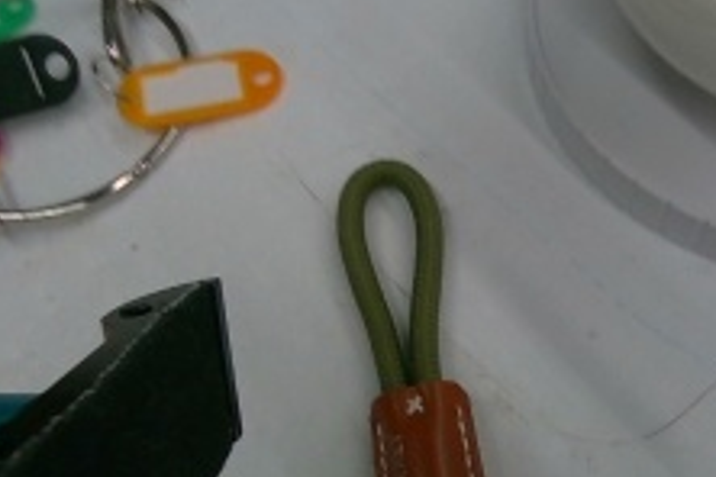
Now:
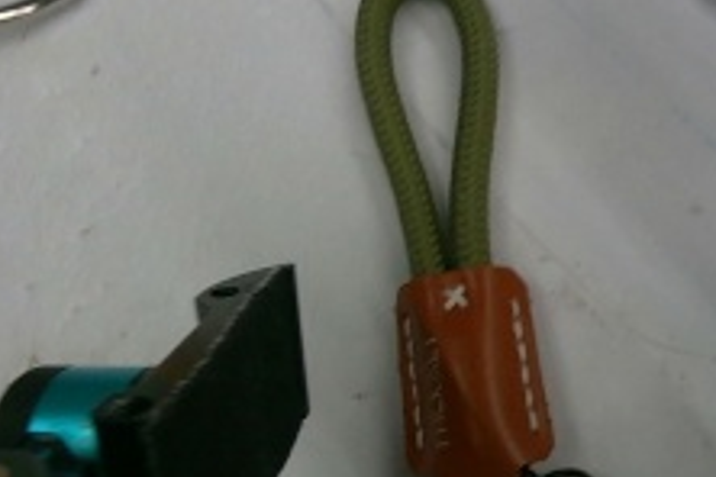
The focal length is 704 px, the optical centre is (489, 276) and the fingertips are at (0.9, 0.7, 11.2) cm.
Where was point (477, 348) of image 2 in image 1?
[431, 441]
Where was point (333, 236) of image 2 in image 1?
[322, 367]
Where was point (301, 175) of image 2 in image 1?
[296, 321]
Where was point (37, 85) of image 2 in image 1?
[86, 259]
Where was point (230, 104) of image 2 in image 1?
[240, 270]
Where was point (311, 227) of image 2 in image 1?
[304, 361]
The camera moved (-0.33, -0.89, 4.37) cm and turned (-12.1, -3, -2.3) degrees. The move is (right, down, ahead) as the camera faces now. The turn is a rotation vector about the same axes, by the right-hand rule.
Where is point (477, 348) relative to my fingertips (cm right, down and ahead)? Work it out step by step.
Same point in image 1: (431, 441)
Lens distortion: small
Corrected for the turn = (431, 441) rotated by (12.1, 3, 2.3) degrees = (466, 288)
Disparity in y = 288 - 348 = -60 px
Pixels from centre = 288 - 276 = 12 px
Depth = (focal length * move down - pixels from centre * move ahead) / disparity = (704 * (-0.89) - 12 * 4.37) / (-60) = (-626.56 - 52.44) / (-60) = -679 / (-60) = 11.3 cm
Right of the camera = (x - centre x) * depth / focal length = (477 - 489) * 11.3 / 704 = -0.2 cm
Down from the camera = (y - centre y) * depth / focal length = (348 - 276) * 11.3 / 704 = 1.2 cm
Offset = (right, down, depth) - fingertips = (-0.2, 1.2, 11.3) - (0.9, 0.7, 11.2) = (-1.1, 0.5, 0.1) cm
Would closing now pinch that exact spot? yes
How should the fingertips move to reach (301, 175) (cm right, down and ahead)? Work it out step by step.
Same point in image 1: (296, 321)
Lens distortion: small
Corrected for the turn = (296, 321) rotated by (12.1, 3, 2.3) degrees = (335, 165)
Disparity in x = 335 - 301 = 34 px
Pixels from centre = 335 - 489 = -154 px
Depth = (focal length * move right - pixels from centre * move ahead) / disparity = (704 * (-0.33) - (-154) * 4.37) / 34 = (-232.32 - (-672.98)) / 34 = 440.66 / 34 = 13.0 cm
Right of the camera = (x - centre x) * depth / focal length = (301 - 489) * 13.0 / 704 = -3.5 cm
Down from the camera = (y - centre y) * depth / focal length = (175 - 276) * 13.0 / 704 = -1.9 cm
Offset = (right, down, depth) - fingertips = (-3.5, -1.9, 13.0) - (0.9, 0.7, 11.2) = (-4.4, -2.6, 1.8) cm
Would closing now pinch that exact spot? no
